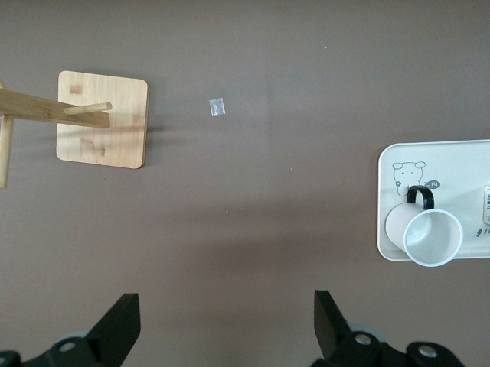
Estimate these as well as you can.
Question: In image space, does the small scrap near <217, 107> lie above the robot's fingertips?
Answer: yes

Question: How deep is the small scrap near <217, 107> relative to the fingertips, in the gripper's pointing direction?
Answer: 38.5 cm

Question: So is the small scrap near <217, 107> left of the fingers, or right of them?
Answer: left

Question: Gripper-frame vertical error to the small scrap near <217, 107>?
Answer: 17.2 cm up

